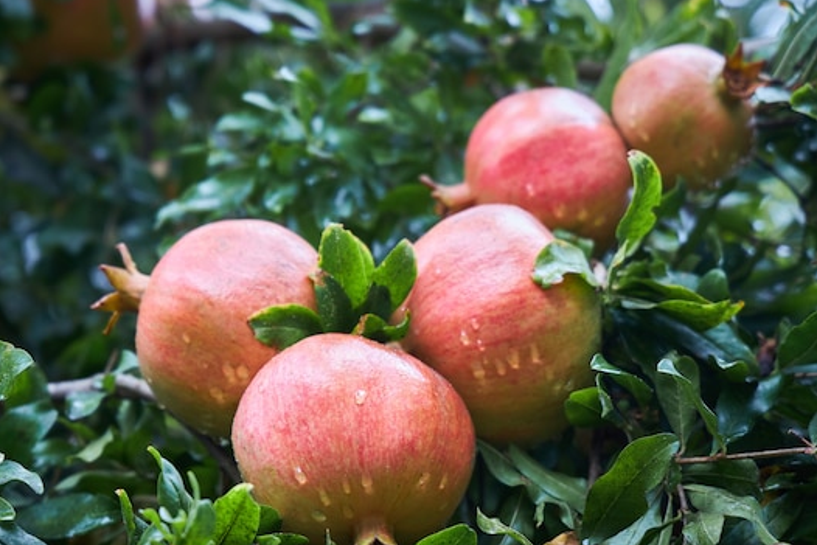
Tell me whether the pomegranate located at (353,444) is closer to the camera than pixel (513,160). yep
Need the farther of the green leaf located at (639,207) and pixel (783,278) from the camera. pixel (783,278)
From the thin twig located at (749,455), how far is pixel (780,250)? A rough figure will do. ~22 centimetres
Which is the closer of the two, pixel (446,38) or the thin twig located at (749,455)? the thin twig located at (749,455)
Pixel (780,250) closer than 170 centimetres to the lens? yep
